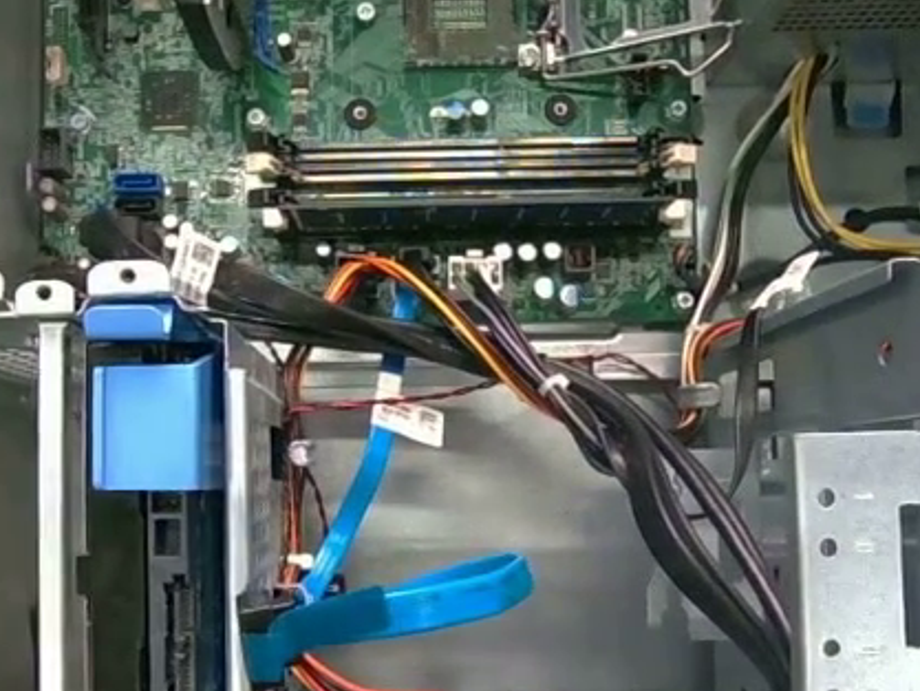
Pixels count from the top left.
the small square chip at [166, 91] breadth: 2.2 centimeters
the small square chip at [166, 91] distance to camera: 32.7 centimeters
